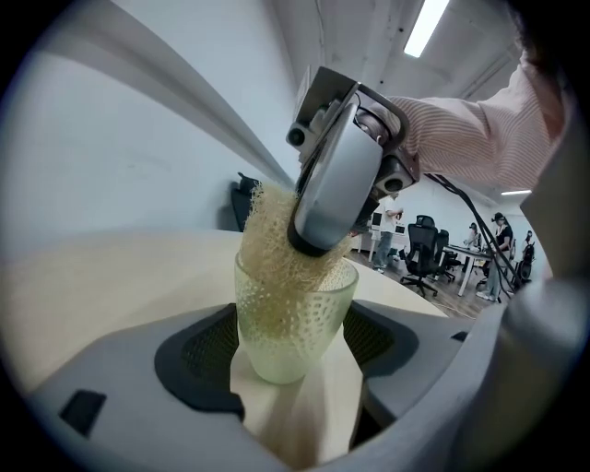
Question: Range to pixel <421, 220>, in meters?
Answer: 1.524 m

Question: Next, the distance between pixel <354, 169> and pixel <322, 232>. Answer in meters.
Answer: 0.044 m

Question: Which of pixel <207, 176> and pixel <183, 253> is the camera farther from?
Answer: Pixel <207, 176>

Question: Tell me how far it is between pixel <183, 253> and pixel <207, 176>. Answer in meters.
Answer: 0.688 m

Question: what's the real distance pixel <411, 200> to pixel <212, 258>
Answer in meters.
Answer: 5.107 m

